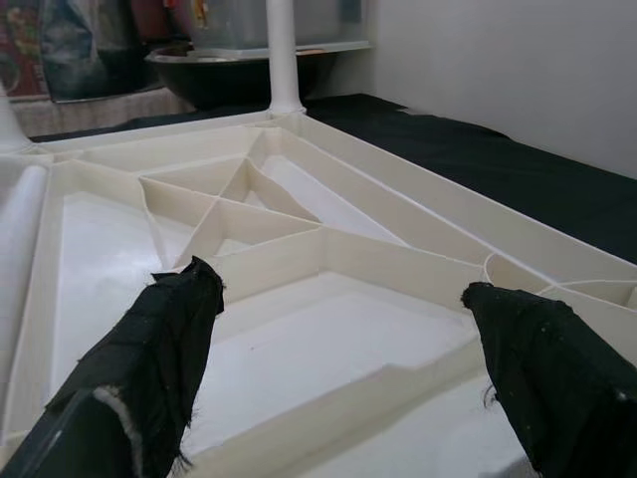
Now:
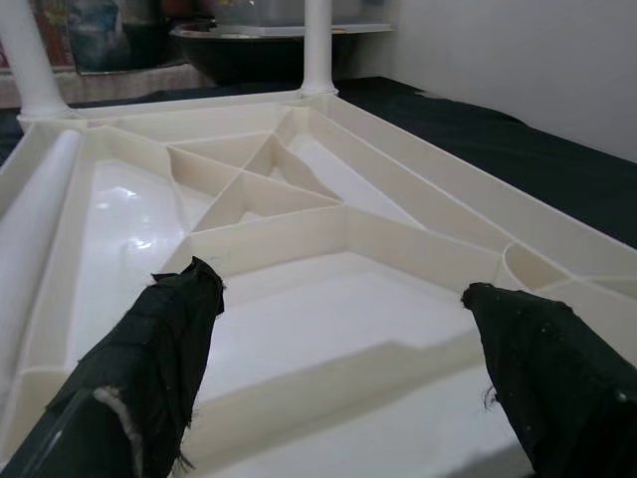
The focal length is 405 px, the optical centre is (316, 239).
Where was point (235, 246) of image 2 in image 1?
hidden
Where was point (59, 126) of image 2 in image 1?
[22, 163]
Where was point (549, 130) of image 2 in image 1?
[534, 143]
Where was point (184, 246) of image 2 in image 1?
hidden
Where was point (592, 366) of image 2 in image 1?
on the gripper
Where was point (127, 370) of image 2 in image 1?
on the gripper
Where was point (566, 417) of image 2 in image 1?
on the gripper
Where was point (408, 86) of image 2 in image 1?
[389, 102]
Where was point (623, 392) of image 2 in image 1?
on the gripper
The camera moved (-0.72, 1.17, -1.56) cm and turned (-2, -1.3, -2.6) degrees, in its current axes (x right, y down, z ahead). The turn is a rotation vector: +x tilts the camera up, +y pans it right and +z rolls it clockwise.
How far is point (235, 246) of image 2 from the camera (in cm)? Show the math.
Same point in image 1: hidden, so can't triangulate
Depth ≈ 22.0 cm
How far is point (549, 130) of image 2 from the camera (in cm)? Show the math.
Same point in image 1: (534, 143)
Lens distortion: small
Without the rotation = (534, 143) rotated by (2, 1.3, 2.6) degrees = (553, 137)
Parallax in y = 137 − 130 = 7 px, too small to triangulate
Depth ≈ 47.1 cm
